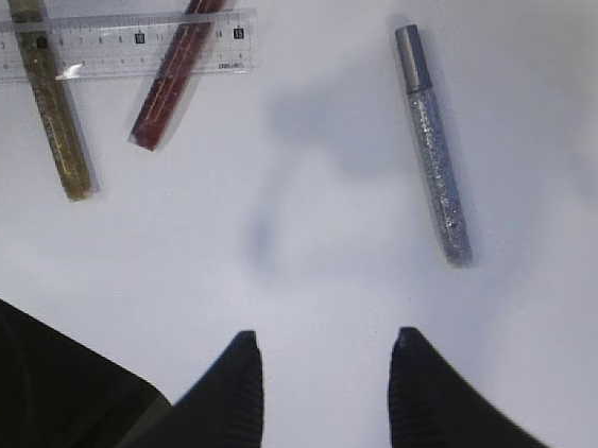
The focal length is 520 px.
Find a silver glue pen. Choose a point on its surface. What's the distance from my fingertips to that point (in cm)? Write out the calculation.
Where the fingertips would meet: pixel (323, 343), depth ≈ 12.1 cm
Silver glue pen: pixel (432, 143), depth ≈ 27.4 cm
Ahead = object depth - fingertip depth = 27.4 - 12.1 = 15.3 cm
Right of the fingertips ≈ 5.6 cm
Down from the fingertips ≈ -7.3 cm
Distance = sqrt(ahead^2 + right^2 + down^2) = sqrt(15.3^2 + 5.6^2 + (-7.3)^2) = 17.9 cm
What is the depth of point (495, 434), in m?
0.076
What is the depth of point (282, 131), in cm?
28.5
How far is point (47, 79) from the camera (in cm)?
27.4
